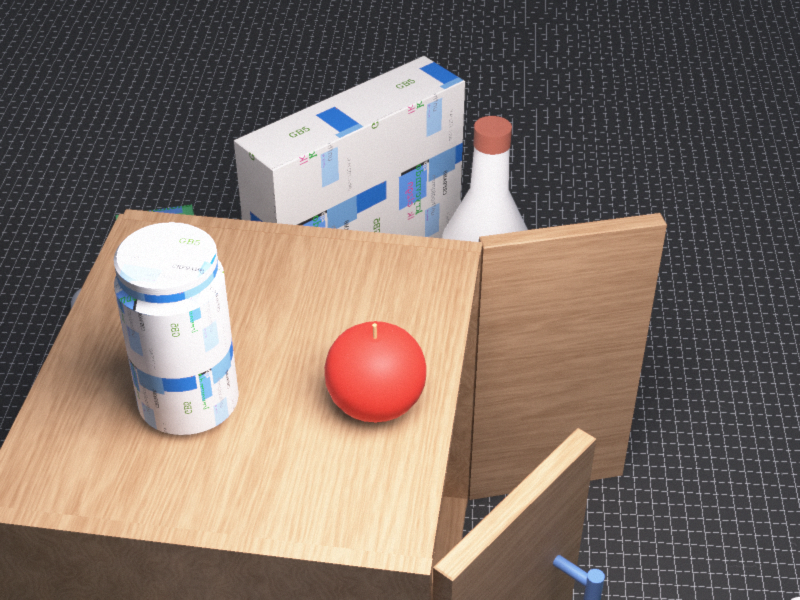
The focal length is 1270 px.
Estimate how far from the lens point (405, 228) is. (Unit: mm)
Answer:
1157
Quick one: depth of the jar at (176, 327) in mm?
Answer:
721
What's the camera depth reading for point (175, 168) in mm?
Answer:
1485
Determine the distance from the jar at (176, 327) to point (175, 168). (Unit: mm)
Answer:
794
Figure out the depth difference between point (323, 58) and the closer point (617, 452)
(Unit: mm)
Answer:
554
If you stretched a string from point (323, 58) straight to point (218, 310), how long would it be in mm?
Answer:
984
